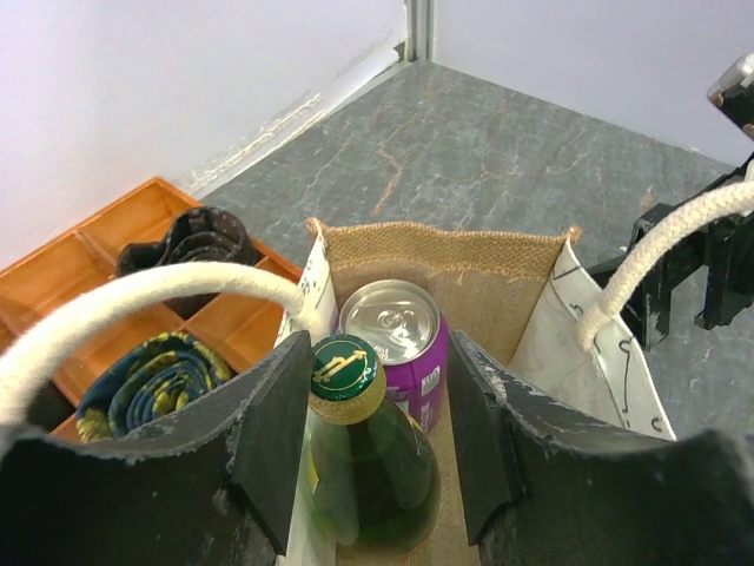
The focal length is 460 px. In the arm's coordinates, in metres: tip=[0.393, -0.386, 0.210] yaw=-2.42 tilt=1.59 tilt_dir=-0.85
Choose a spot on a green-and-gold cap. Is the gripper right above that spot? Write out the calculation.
Green-and-gold cap: at (344, 369)
Spot straight below the gripper: (378, 352)
Offset right in the picture ≈ -0.010 m
Offset up in the picture ≈ -0.006 m
Picture right, in the arm's axes = (cos(yaw), sin(yaw)) = (cos(-2.42), sin(-2.42)) = (-0.751, -0.661)
Picture up, in the arm's axes = (-sin(yaw), cos(yaw)) = (0.661, -0.751)
Move = offset right × picture right + offset up × picture up = -0.010 × (-0.751, -0.661) + (-0.006) × (0.661, -0.751) = (0.004, 0.011) m
Target = tip + move = (0.393, -0.386) + (0.004, 0.011) = (0.397, -0.375) m
Distance to move = √(0.004² + 0.011²) = 0.012 m
Lined up (within 0.02 m)? 0.012 < 0.02, so yes
